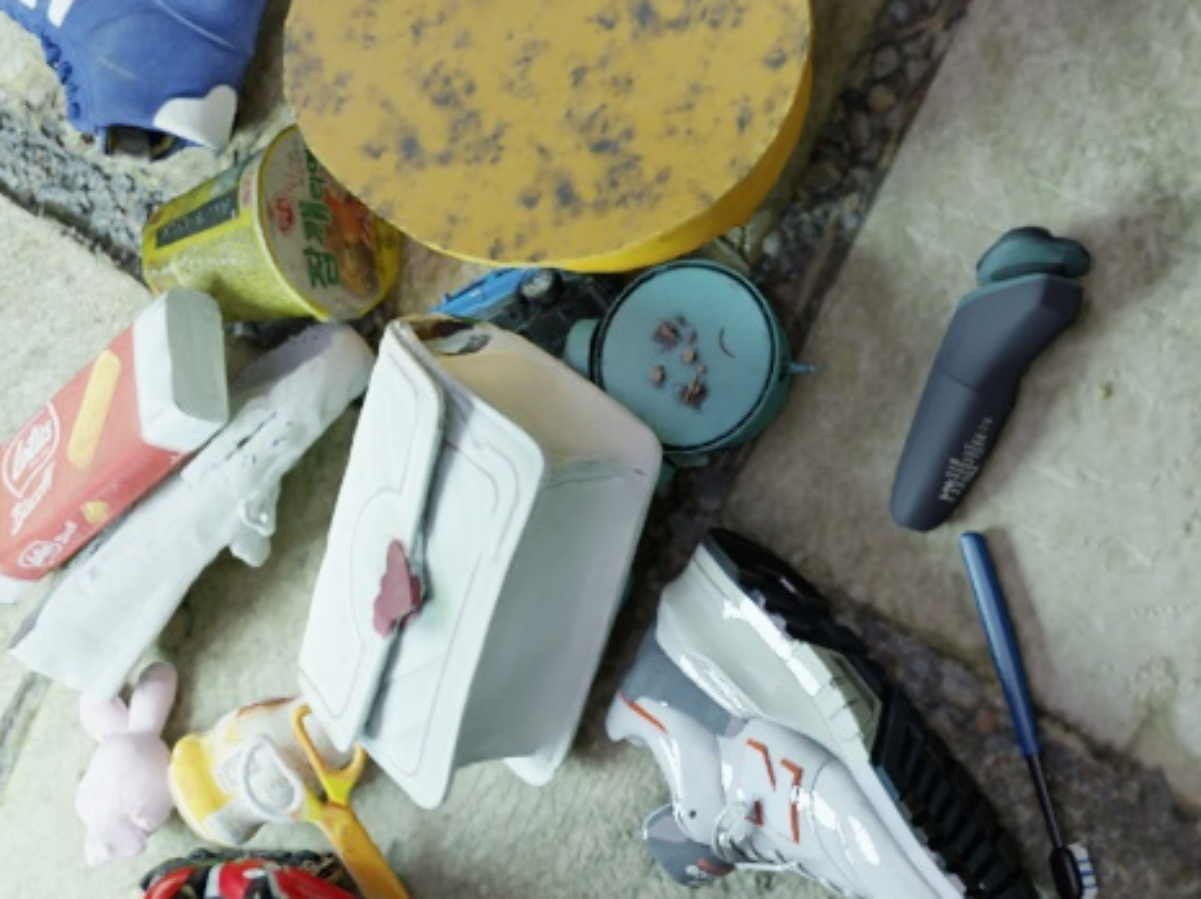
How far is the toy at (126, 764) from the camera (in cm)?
125.1
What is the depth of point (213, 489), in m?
1.18
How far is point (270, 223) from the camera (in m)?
1.15
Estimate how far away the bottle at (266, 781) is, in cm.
119.3
